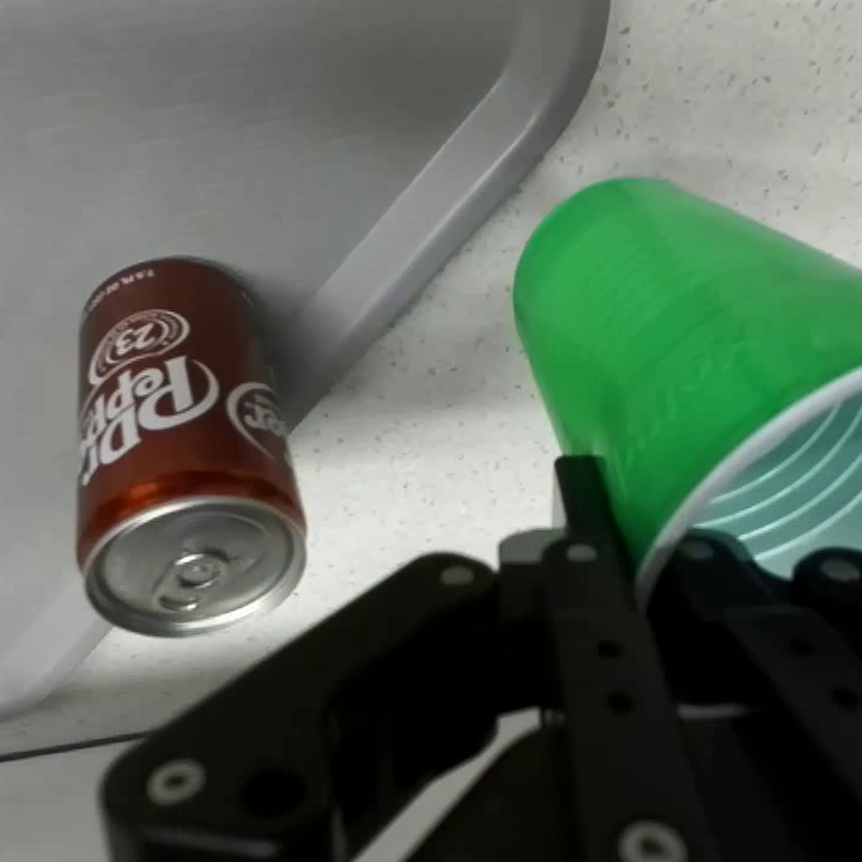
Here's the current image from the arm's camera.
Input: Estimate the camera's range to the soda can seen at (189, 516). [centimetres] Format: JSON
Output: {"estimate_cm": 20.5}
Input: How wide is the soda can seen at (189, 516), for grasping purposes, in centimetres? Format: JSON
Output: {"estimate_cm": 5.2}
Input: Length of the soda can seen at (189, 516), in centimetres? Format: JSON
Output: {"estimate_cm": 11.3}
